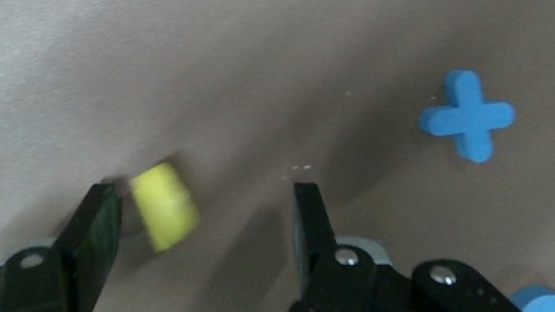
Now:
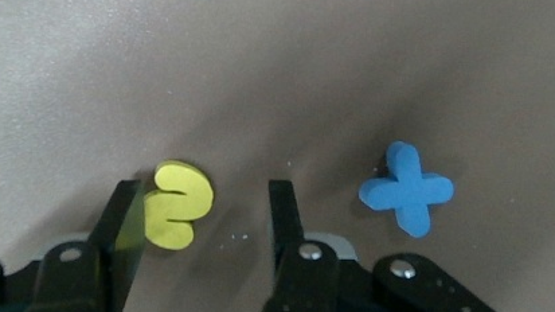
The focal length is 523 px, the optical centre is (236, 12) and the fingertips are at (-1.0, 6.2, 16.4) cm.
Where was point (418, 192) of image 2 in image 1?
[480, 118]
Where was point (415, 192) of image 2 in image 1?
[477, 118]
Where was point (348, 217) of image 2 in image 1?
[409, 146]
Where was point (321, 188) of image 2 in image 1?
[372, 129]
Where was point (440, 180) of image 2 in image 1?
[501, 105]
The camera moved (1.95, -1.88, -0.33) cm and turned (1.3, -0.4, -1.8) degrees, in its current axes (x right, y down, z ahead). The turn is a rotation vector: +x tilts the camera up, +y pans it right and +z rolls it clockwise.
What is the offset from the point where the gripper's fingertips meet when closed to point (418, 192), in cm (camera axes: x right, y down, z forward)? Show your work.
In image 1: (480, 118)
Lens distortion: small
With the camera's turn undone = (480, 118) rotated by (-1.3, 0.4, 1.8) degrees = (482, 139)
Shift in x = 482 − 418 = 64 px
Pixels from centre = 482 − 236 = 246 px
Depth = (focal length × move right − pixels from centre × move ahead) ÷ shift = (523 × 1.95 − 246 × (-0.33)) ÷ 64 = (1019.85 − (-81.18)) ÷ 64 = 1101.03 ÷ 64 = 17.2 cm
Right of the camera = (x − centre x) × depth ÷ focal length = (418 − 236) × 17.2 ÷ 523 = 6.0 cm
Down from the camera = (y − centre y) × depth ÷ focal length = (192 − 12) × 17.2 ÷ 523 = 5.9 cm
From the fingertips = (right, down, depth) − fingertips = (6.0, 5.9, 17.2) − (-1.0, 6.2, 16.4) = (7.0, -0.3, 0.8) cm
Is that point where the fingertips would close? no
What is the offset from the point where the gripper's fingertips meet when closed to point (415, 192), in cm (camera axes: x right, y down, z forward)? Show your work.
In image 1: (477, 118)
Lens distortion: small
With the camera's turn undone = (477, 118) rotated by (-1.3, 0.4, 1.8) degrees = (479, 138)
Shift in x = 479 − 415 = 64 px
Pixels from centre = 479 − 236 = 243 px
Depth = (focal length × move right − pixels from centre × move ahead) ÷ shift = (523 × 1.95 − 243 × (-0.33)) ÷ 64 = (1019.85 − (-80.19)) ÷ 64 = 1100.04 ÷ 64 = 17.2 cm
Right of the camera = (x − centre x) × depth ÷ focal length = (415 − 236) × 17.2 ÷ 523 = 5.9 cm
Down from the camera = (y − centre y) × depth ÷ focal length = (192 − 12) × 17.2 ÷ 523 = 5.9 cm
From the fingertips = (right, down, depth) − fingertips = (5.9, 5.9, 17.2) − (-1.0, 6.2, 16.4) = (6.9, -0.3, 0.8) cm
Is that point where the fingertips would close? no
